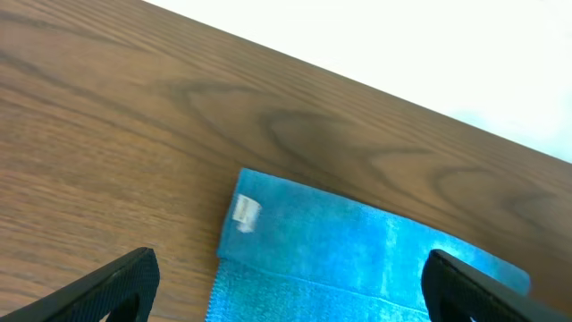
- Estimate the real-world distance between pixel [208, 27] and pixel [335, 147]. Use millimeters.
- Around 192 mm.
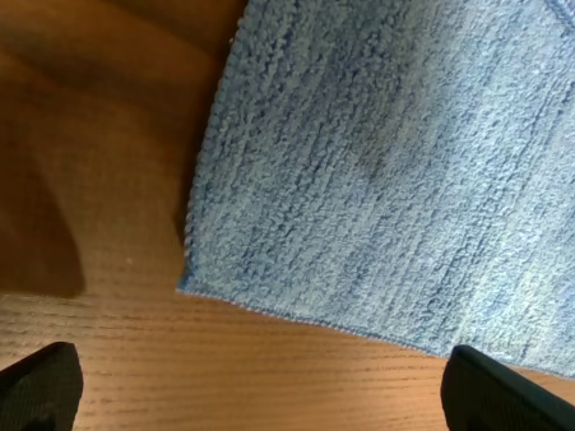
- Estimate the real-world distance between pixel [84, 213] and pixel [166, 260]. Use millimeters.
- Around 26 mm.
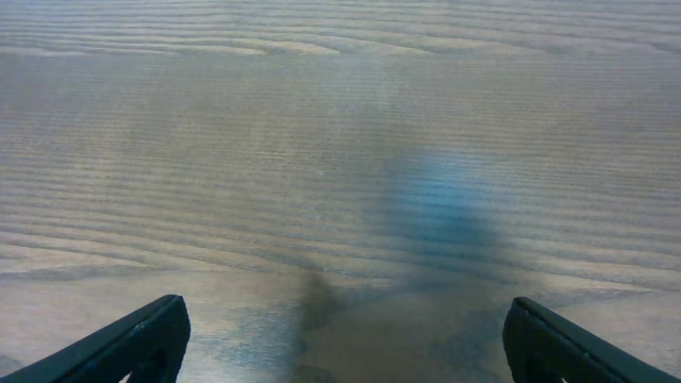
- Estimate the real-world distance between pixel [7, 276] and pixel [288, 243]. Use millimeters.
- Around 164 mm.
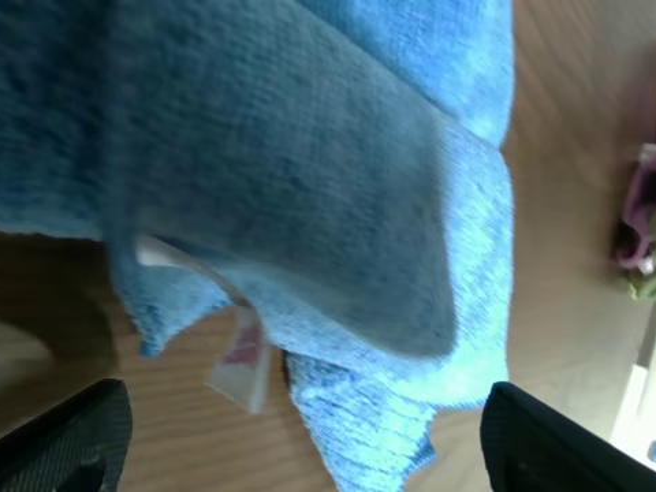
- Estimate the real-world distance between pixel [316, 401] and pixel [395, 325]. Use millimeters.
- Around 60 mm.
